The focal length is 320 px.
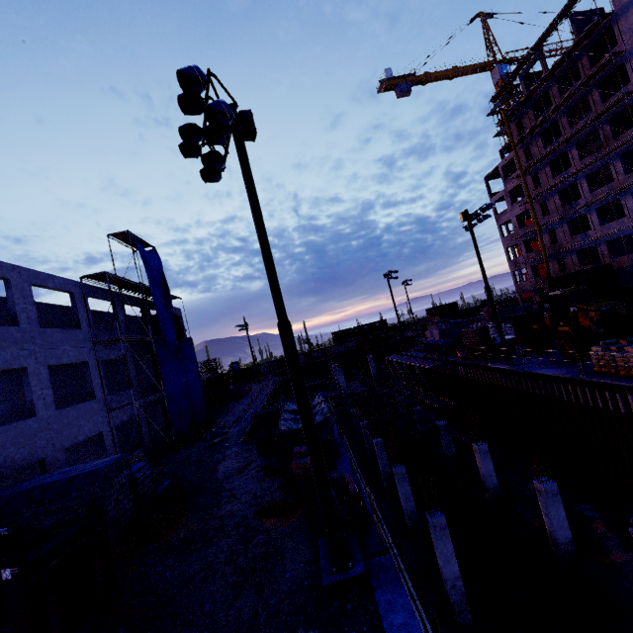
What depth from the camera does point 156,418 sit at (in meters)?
31.8

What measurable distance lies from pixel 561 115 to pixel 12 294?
54279mm

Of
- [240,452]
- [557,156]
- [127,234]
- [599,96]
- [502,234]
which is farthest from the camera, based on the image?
[502,234]

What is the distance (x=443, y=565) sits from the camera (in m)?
12.9

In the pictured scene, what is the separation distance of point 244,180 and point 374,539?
9.53 m

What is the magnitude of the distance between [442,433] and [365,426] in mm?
6527

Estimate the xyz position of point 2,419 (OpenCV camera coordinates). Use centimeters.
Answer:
(-1620, 533, 1633)

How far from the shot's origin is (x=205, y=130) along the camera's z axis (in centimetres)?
731

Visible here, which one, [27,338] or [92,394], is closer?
[27,338]

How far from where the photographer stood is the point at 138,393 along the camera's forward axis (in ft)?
72.8

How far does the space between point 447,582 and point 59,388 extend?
2407 cm

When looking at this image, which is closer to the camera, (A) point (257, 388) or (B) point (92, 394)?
(B) point (92, 394)

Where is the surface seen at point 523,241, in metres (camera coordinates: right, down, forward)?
(31.88, -11.49, 48.69)

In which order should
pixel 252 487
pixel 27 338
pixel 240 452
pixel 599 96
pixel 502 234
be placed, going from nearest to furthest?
pixel 252 487, pixel 27 338, pixel 240 452, pixel 599 96, pixel 502 234

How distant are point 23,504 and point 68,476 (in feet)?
5.05

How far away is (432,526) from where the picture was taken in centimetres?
1299

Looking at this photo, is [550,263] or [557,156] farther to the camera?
[550,263]

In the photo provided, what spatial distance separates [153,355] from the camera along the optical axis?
25.8 m

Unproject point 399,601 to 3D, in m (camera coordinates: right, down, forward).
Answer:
(1.56, 5.40, 5.99)

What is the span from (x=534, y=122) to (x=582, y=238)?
16.7 meters

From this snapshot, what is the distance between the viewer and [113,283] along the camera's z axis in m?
21.2

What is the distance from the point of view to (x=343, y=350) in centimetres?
7044

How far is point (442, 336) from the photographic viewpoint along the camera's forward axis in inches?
1490
